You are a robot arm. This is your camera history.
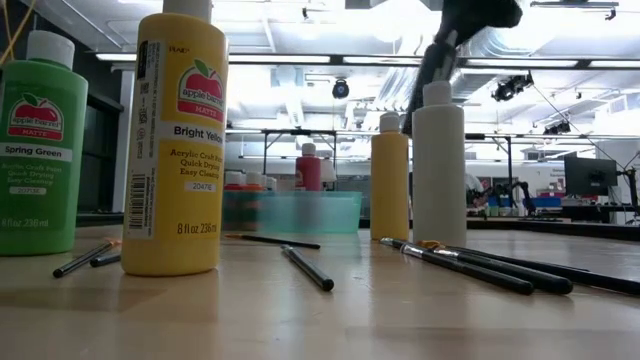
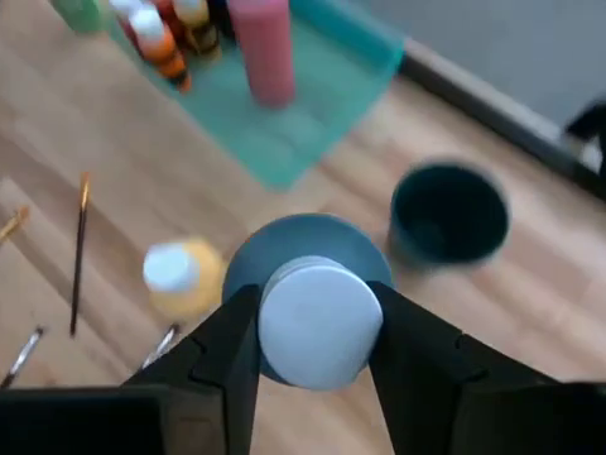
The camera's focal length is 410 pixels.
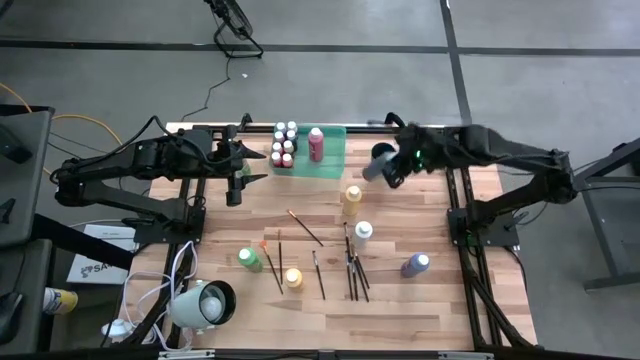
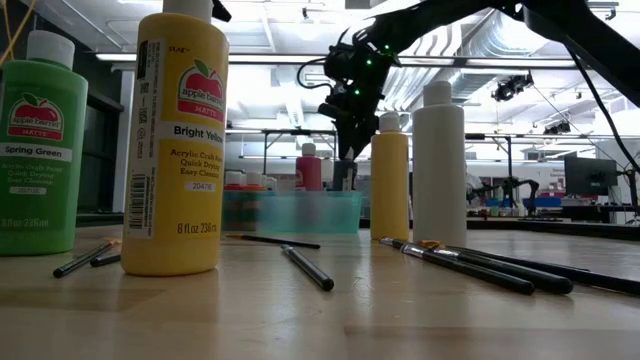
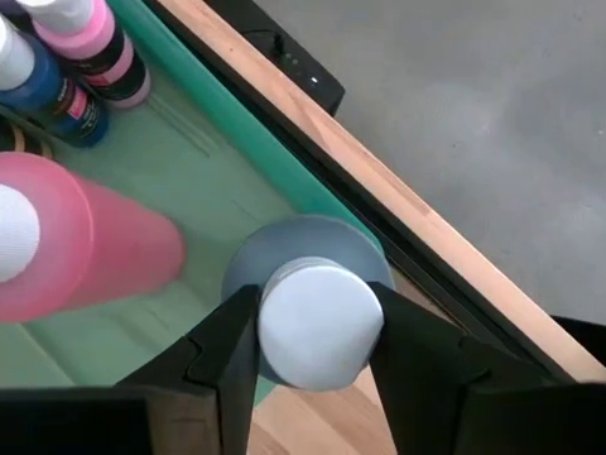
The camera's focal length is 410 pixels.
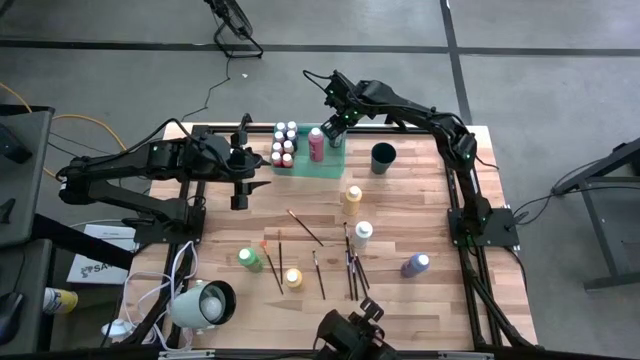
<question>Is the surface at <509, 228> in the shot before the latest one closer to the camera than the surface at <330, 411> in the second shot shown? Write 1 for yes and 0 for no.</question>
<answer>0</answer>
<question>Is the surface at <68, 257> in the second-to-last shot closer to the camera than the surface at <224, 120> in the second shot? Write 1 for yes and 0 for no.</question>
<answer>1</answer>
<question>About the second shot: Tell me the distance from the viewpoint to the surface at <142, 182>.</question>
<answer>42.6 centimetres</answer>
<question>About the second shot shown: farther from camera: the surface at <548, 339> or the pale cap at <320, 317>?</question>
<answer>the surface at <548, 339></answer>
